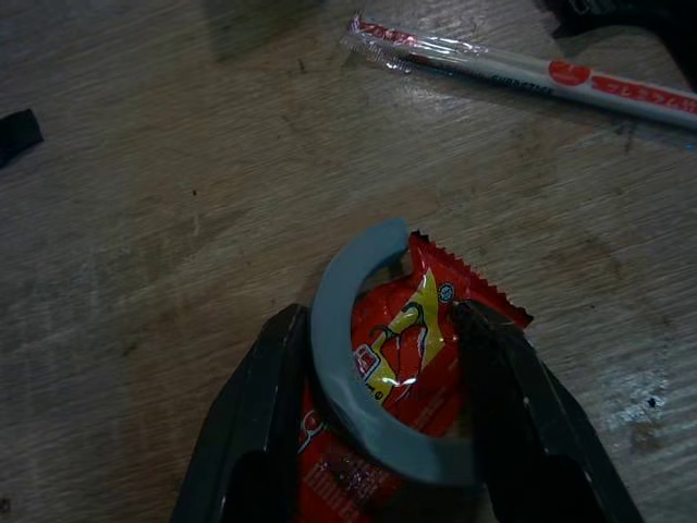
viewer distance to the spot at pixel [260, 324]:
11 centimetres
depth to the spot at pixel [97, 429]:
11 centimetres
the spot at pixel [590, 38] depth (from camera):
13 centimetres
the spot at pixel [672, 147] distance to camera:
12 centimetres
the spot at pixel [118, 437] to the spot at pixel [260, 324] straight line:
4 centimetres
